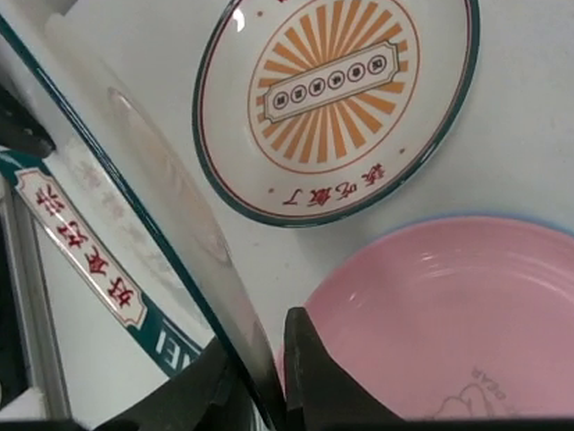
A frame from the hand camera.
What's the distance from my viewpoint to pixel (x=546, y=63)? Answer in a sentence.
The depth is 28 cm.
What's the distance from my viewpoint to pixel (x=225, y=426)? Answer in a sentence.
The depth is 9 cm.
What's the distance from my viewpoint to pixel (x=99, y=383)? Answer in a sentence.
The depth is 42 cm.
What's the distance from my viewpoint to pixel (x=182, y=392)? Answer in a sentence.
The depth is 9 cm.
What's the distance from my viewpoint to pixel (x=306, y=127)? Answer in a sentence.
The depth is 36 cm.
What's the distance from my viewpoint to pixel (x=317, y=341)? Answer in a sentence.
The depth is 11 cm.
